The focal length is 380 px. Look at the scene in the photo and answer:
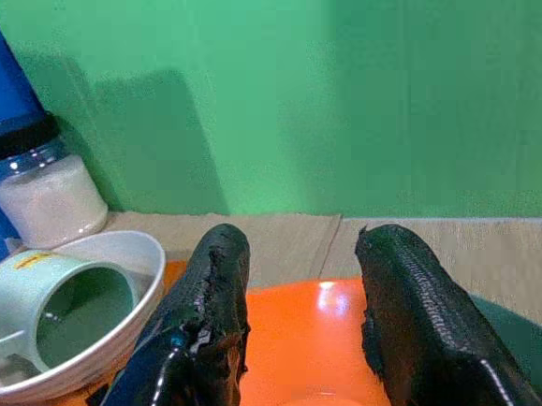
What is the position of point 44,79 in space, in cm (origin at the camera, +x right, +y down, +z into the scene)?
(-26.4, -14.5, 44.3)

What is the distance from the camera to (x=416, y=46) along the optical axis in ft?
0.94

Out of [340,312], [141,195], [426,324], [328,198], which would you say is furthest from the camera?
[141,195]

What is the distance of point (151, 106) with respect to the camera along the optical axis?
0.41 m

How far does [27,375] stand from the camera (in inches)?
9.87

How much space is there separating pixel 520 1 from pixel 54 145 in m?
0.47

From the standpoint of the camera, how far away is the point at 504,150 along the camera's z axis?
0.31 metres

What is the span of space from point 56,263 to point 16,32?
0.985ft

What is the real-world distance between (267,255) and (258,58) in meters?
0.19

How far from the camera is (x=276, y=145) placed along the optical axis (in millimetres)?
380

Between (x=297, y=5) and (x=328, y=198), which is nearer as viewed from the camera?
(x=297, y=5)

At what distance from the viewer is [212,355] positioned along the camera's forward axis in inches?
2.49

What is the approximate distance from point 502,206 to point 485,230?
26 millimetres

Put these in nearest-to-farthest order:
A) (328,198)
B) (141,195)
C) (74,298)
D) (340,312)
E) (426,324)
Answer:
1. (426,324)
2. (340,312)
3. (74,298)
4. (328,198)
5. (141,195)

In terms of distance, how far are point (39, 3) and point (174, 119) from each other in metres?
0.18

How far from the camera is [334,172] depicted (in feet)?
1.23

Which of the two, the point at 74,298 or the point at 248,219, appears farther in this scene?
the point at 248,219

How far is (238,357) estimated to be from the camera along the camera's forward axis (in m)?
0.07

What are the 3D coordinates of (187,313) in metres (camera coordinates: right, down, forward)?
(-0.014, 0.019, 0.065)

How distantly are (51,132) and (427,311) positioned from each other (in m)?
0.48

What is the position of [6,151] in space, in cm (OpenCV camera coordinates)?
(-28.7, -5.6, 41.2)

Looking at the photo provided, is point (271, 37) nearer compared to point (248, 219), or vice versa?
point (271, 37)

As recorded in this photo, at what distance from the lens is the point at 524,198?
32.6 centimetres
